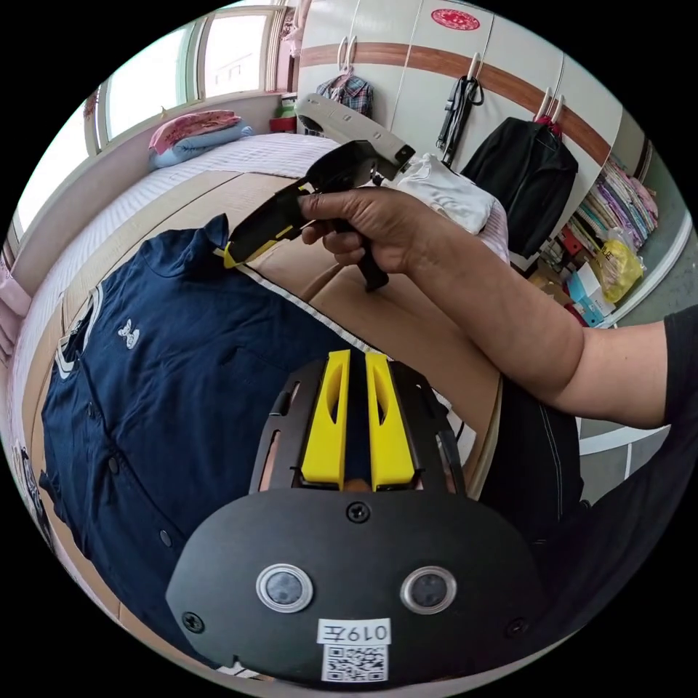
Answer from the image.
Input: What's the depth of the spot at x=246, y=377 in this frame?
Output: about 20 centimetres
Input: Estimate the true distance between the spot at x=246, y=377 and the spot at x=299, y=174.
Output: about 58 centimetres
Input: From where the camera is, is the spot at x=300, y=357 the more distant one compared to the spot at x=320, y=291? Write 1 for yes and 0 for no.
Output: 0
